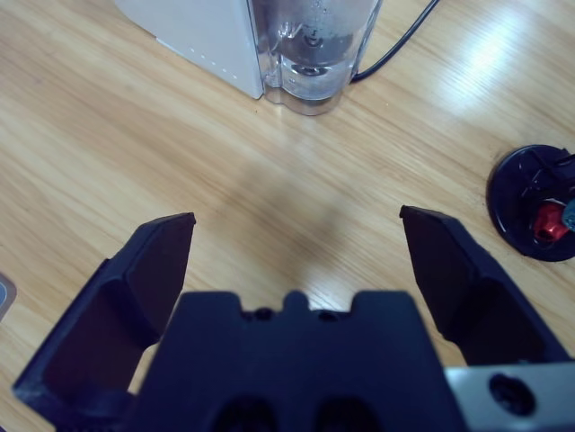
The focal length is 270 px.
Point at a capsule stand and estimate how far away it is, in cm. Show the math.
Pixel: (534, 202)
Opposite edges: (530, 145), (530, 256)
Size in the image = 256 - 145 = 111 px
Real size: about 10.5 cm
Distance = focal length * real size / size in the image = 270 * 10.5 / 111 = 25.5 cm
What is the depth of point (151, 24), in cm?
24.6
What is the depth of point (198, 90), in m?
0.263
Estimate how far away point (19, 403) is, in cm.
21.9
